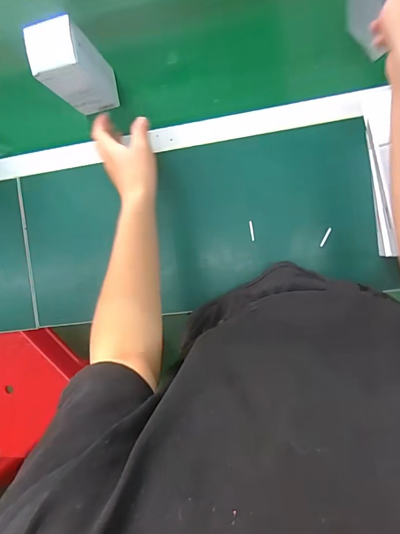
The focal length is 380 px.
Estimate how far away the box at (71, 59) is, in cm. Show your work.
Endpoints: (33, 24), (105, 111)
True size ~ 18.1 cm
Apparent size = sqrt((105 - 33)**2 + (111 - 24)**2) = 113 px
Distance from the camera = focal length * true size / apparent size = 380 * 18.1 / 113 = 60.9 cm
